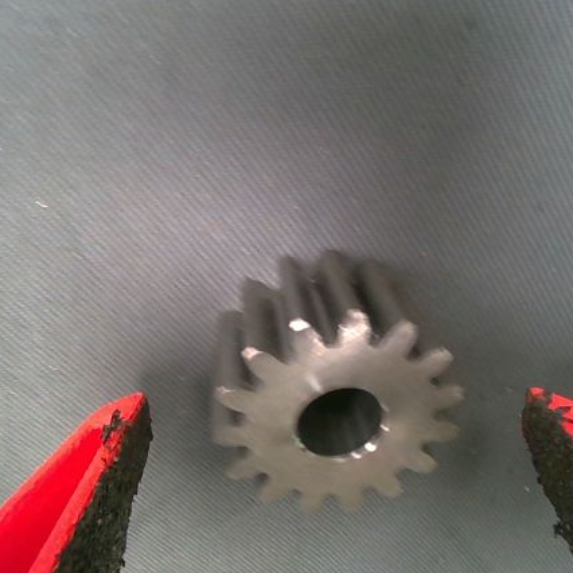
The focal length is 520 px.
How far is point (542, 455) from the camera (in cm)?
9.4
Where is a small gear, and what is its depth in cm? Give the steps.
Location: (304, 416)
Edge pixels: (337, 253), (337, 498)
Apparent size = 498 - 253 = 245 px
Actual size ≈ 4.5 cm
Depth = focal length · actual size / apparent size = 520 · 4.5 / 245 = 9.6 cm
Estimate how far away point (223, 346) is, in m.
0.094
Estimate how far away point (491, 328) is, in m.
0.114
